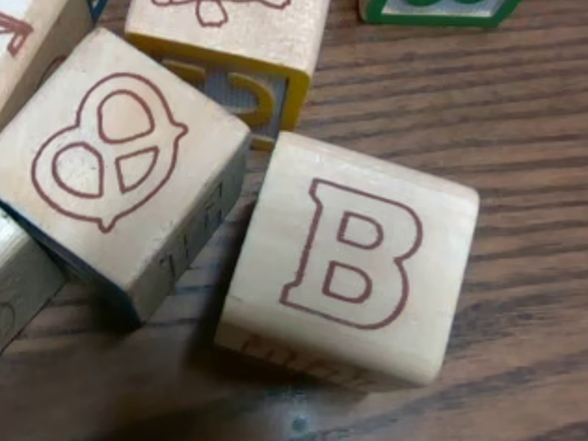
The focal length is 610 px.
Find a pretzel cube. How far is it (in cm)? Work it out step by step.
Pixel: (112, 168)
Endpoints: (52, 250), (195, 90)
Size in pixels = sqrt((195 - 52)^2 + (250 - 90)^2) = 215 px
True size ≈ 3.1 cm
Depth = focal length * true size / size in pixels = 610 * 3.1 / 215 = 8.8 cm
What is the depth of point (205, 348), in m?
0.110
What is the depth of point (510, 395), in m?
0.110
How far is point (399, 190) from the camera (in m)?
0.085
